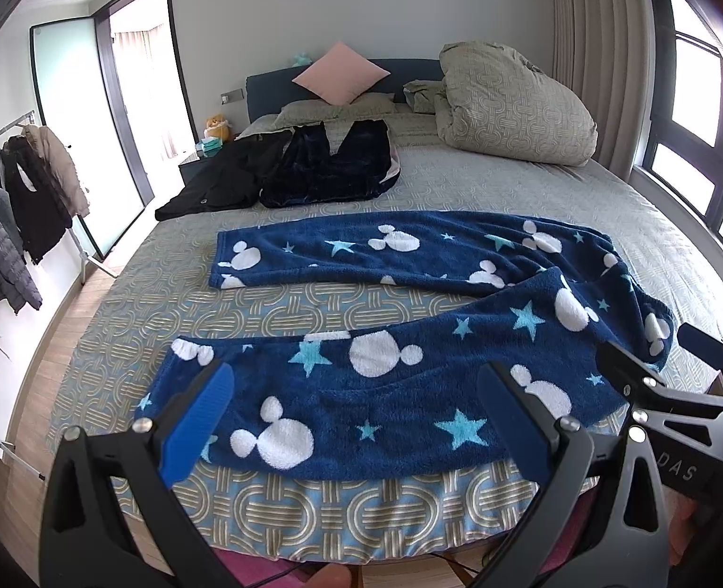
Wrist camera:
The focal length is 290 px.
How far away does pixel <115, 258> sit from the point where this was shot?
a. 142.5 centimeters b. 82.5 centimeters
a
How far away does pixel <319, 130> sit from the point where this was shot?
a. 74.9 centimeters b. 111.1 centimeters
b
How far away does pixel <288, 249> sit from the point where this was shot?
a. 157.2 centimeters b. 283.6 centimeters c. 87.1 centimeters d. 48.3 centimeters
d
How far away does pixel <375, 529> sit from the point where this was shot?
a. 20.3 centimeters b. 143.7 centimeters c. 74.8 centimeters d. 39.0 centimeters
a
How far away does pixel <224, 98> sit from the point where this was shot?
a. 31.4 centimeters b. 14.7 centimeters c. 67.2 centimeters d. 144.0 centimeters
d
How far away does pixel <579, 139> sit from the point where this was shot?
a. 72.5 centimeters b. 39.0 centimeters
a
